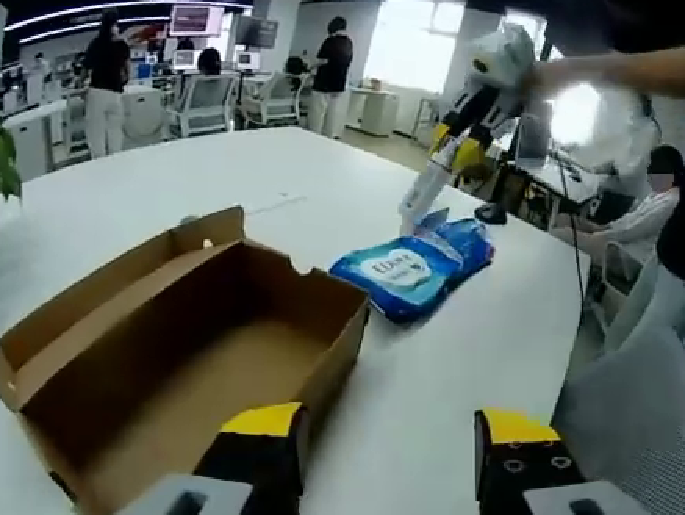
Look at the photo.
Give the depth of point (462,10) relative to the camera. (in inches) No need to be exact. I'd say 142in.
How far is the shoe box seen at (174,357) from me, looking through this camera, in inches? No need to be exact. Approximately 11in.
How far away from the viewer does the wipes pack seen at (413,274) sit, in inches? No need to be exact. The wipes pack seen at (413,274) sits about 17in away.
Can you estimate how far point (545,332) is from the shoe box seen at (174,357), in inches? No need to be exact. roughly 19in
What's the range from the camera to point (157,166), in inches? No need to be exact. The camera is 29in from point (157,166).
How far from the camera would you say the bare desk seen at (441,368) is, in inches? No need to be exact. I'd estimate 14in.
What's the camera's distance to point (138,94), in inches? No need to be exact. Depth: 85in.
